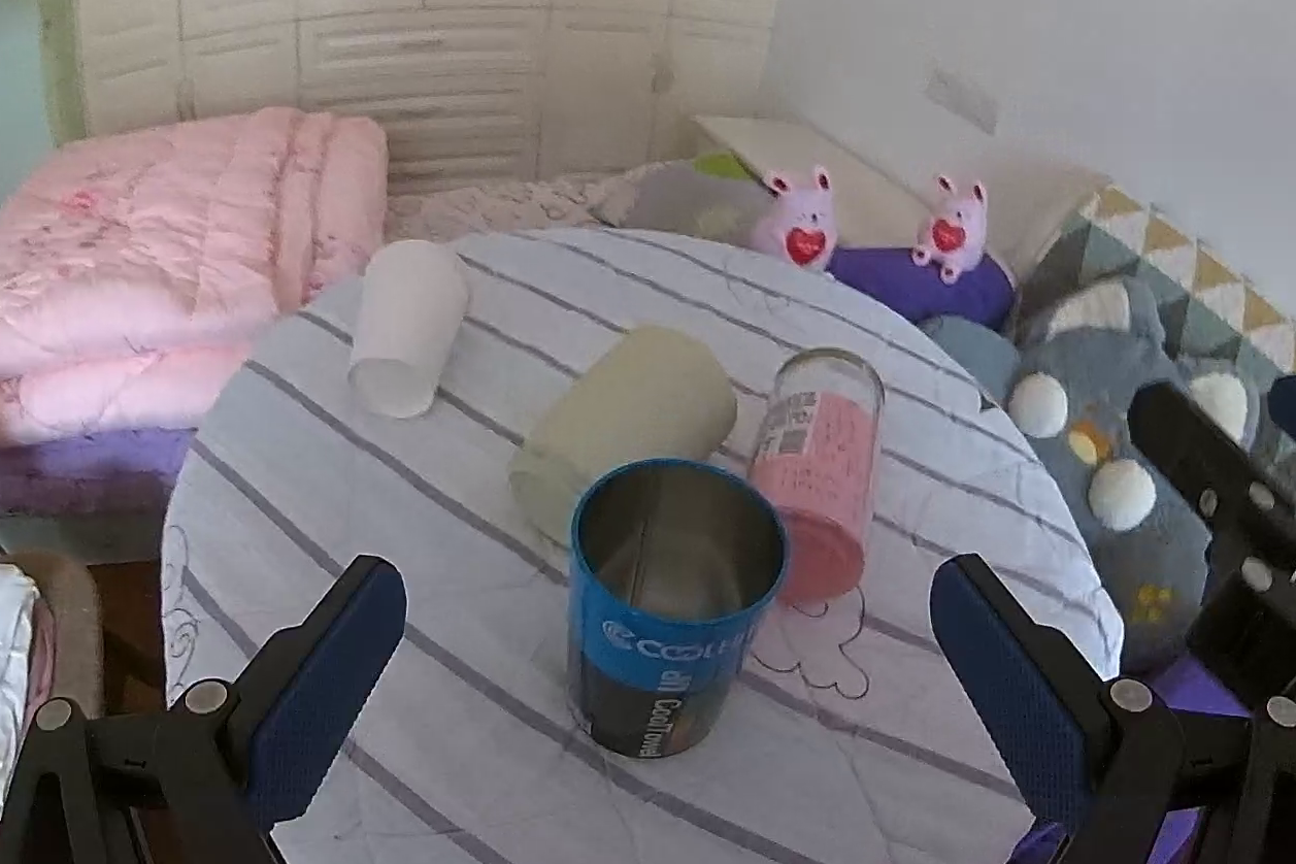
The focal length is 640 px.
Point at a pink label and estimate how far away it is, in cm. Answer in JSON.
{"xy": [818, 450], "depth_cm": 28.5}
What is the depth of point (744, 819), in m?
0.20
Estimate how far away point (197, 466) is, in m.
0.29
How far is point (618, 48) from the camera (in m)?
1.89
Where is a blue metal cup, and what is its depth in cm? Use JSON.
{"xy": [679, 553], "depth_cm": 21.9}
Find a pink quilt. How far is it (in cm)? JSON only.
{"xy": [124, 283], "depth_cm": 63.1}
